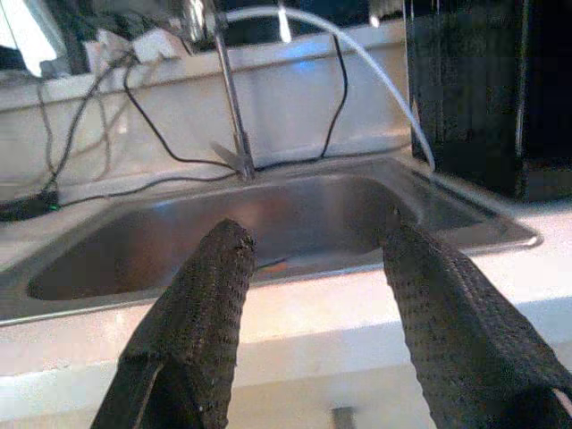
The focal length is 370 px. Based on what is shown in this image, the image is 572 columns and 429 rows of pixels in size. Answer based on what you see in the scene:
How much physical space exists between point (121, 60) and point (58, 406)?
0.588 meters

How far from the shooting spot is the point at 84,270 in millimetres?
514

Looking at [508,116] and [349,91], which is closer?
[508,116]

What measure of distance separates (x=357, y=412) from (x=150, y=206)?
1.665 ft

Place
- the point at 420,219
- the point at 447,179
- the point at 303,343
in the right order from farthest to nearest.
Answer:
the point at 447,179 → the point at 420,219 → the point at 303,343

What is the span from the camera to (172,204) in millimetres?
642

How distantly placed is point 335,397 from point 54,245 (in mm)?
468

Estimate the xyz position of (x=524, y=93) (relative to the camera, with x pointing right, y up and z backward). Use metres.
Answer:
(0.220, 0.119, -0.334)

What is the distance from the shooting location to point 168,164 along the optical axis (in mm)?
732

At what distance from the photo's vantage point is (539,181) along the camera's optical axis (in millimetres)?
351

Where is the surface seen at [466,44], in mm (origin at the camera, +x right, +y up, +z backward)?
(205, 203, -411)

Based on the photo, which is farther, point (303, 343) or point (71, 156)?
point (71, 156)

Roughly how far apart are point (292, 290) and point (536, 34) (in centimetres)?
31.2

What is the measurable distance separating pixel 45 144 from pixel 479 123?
76.3 cm

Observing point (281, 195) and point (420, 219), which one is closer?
point (420, 219)

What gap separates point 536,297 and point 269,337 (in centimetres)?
18.1

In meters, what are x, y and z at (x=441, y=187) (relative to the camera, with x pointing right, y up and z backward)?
(0.203, 0.043, -0.478)

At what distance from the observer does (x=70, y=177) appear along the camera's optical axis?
0.732m

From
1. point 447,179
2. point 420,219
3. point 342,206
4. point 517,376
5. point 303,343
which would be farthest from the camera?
point 342,206

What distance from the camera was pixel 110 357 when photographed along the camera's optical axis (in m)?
0.240

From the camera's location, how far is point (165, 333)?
0.063 meters

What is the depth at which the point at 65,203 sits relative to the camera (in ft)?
2.371

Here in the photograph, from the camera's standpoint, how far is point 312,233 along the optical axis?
2.145 feet
